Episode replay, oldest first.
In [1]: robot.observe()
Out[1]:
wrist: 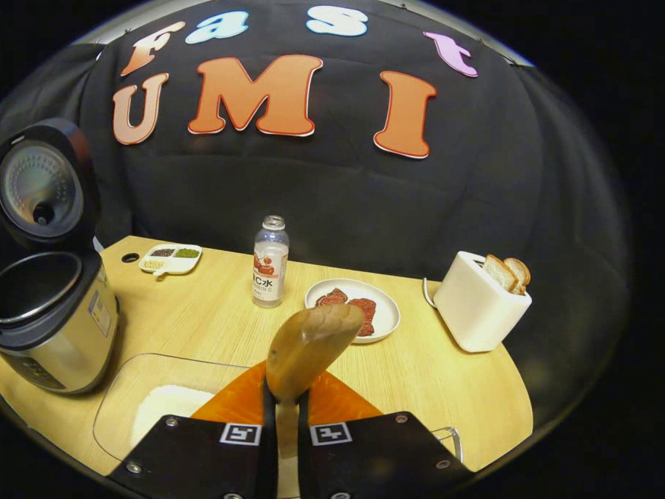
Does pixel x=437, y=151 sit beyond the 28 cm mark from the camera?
yes
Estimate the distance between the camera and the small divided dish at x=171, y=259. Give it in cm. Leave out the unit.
53.4
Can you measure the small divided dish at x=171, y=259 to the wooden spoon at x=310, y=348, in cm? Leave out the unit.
62.9
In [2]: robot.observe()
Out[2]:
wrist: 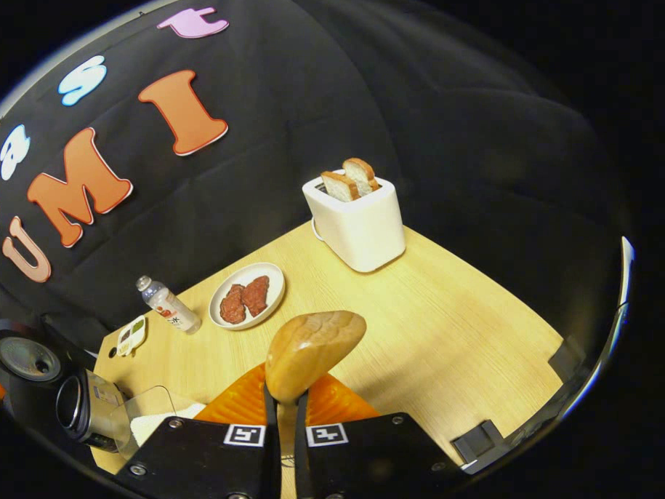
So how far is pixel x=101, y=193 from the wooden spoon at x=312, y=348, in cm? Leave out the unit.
78.4
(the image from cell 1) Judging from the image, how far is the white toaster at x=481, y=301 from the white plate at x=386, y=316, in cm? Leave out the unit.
21.5
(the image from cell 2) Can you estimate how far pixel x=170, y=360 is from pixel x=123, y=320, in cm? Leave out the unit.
53.1
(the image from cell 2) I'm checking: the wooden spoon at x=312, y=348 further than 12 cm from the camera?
no
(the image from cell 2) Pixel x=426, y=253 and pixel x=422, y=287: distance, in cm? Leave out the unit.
9.2
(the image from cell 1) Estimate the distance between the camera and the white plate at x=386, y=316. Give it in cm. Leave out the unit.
48.8
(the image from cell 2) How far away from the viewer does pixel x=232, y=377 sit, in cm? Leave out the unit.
34.4
